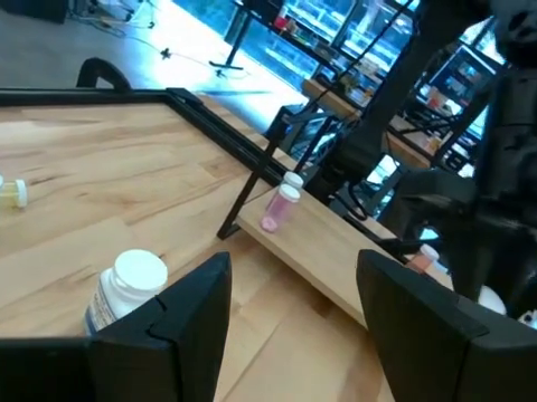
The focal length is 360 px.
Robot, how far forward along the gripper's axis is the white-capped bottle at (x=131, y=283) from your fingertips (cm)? Close to 12.1 cm.
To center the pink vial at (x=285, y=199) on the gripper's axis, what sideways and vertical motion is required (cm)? The in-plane displacement from the gripper axis to the pink vial at (x=285, y=199) amounts to 1.9 cm right and 8.9 cm down.
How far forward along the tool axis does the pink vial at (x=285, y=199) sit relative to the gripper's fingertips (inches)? 12.6 in forward.
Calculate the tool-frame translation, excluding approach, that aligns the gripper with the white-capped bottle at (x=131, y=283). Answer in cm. In gripper coordinates, pointing the fingers straight at the white-capped bottle at (x=131, y=283) calls for a shift of 10.1 cm left and 8.2 cm down.
